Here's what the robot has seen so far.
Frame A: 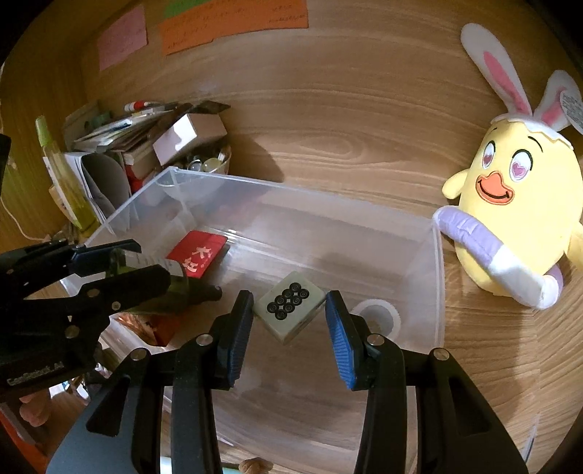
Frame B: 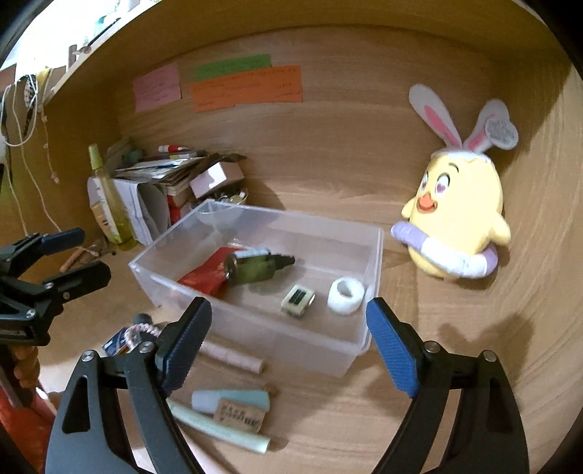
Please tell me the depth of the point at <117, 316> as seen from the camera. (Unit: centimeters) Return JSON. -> {"answer_cm": 24.0}
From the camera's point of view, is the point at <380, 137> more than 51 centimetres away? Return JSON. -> {"answer": false}
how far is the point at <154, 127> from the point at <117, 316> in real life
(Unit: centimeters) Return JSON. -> {"answer_cm": 39.3}
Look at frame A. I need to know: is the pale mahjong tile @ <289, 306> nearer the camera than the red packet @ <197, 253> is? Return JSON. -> {"answer": true}
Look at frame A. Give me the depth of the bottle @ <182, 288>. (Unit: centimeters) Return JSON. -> {"answer_cm": 13.5}
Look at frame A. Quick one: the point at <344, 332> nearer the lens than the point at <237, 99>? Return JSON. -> {"answer": true}
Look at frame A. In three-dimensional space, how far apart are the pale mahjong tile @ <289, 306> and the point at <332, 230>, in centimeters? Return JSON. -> {"answer_cm": 8.7}
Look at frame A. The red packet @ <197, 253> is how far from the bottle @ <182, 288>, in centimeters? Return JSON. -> {"answer_cm": 8.1}
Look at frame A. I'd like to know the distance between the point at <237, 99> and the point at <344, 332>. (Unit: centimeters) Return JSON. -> {"answer_cm": 28.3}
